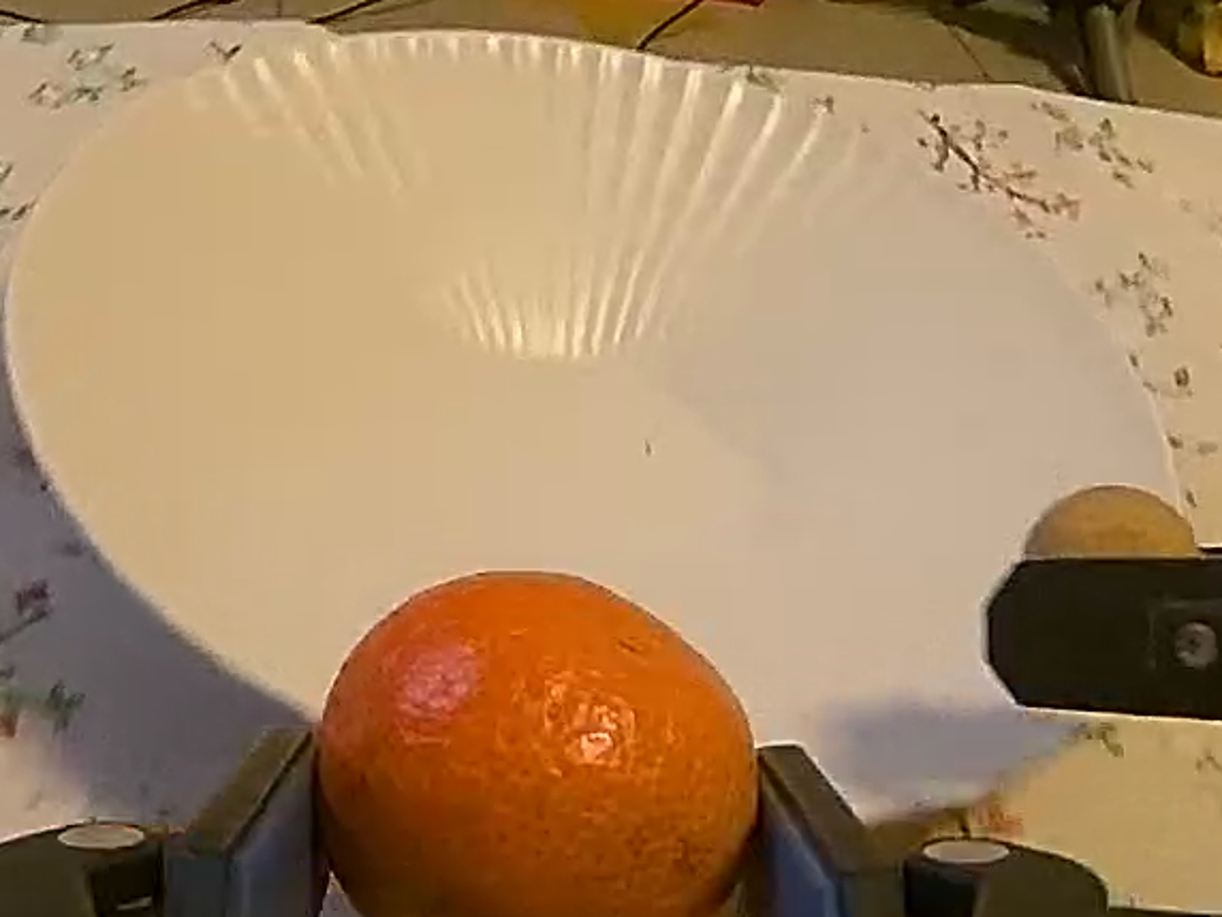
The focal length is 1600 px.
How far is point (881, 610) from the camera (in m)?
0.272
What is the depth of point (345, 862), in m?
0.136
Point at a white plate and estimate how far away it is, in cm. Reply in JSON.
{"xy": [370, 319], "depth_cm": 31.0}
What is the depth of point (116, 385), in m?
0.252
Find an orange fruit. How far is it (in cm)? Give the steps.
Position in the image: (537, 781)
Edges: (328, 703), (740, 860)
Apparent span = sqrt((740 - 328)**2 + (860 - 703)**2) = 441 px
Actual span ~ 3.8 cm
Depth = focal length * actual span / apparent span = 1600 * 3.8 / 441 = 13.8 cm
